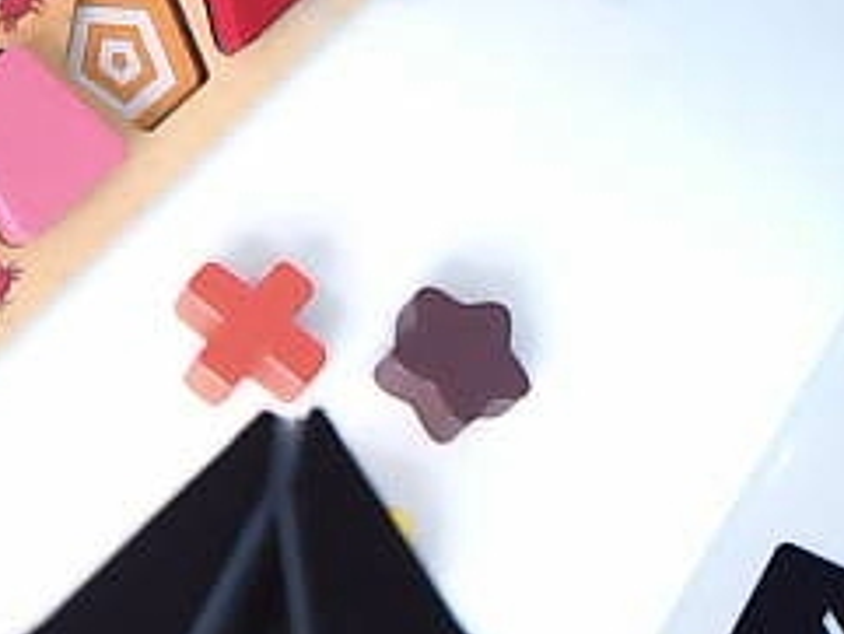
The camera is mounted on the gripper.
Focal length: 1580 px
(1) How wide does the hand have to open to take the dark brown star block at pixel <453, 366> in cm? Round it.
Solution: 4
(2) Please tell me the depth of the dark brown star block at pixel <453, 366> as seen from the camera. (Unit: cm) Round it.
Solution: 41
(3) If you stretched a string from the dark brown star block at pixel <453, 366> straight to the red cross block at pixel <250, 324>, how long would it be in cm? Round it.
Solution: 6
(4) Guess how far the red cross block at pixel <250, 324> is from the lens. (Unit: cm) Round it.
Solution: 39
